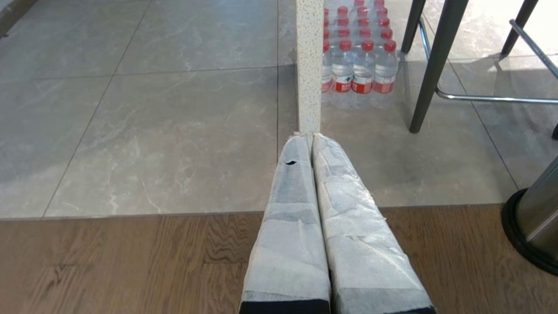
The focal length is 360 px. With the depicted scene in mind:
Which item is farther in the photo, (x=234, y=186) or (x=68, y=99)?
(x=68, y=99)

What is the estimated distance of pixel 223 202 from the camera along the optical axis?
0.933 meters

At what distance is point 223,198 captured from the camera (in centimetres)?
94.1

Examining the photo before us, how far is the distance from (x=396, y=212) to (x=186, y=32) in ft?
3.836

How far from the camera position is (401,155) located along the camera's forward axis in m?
1.005

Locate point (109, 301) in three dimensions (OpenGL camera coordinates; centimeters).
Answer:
(-37.3, -31.7, -77.2)

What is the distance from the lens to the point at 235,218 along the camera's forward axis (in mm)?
900

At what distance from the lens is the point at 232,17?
5.299 ft

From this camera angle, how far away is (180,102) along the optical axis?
48.16 inches

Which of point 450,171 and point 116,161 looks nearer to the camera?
point 450,171

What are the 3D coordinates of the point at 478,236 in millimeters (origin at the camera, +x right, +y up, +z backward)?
(466, -186, -829)

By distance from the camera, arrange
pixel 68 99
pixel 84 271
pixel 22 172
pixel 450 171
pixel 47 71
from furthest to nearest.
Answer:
pixel 47 71
pixel 68 99
pixel 22 172
pixel 450 171
pixel 84 271

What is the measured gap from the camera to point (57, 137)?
1131mm

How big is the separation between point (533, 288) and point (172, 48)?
55.49 inches

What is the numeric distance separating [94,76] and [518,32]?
4.884 ft

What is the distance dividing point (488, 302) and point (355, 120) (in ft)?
1.943

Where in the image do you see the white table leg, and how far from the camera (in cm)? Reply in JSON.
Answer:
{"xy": [308, 42], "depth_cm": 56.0}

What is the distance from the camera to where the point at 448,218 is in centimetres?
86.4

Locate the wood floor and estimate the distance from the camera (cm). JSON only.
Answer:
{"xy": [89, 280], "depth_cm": 80.7}
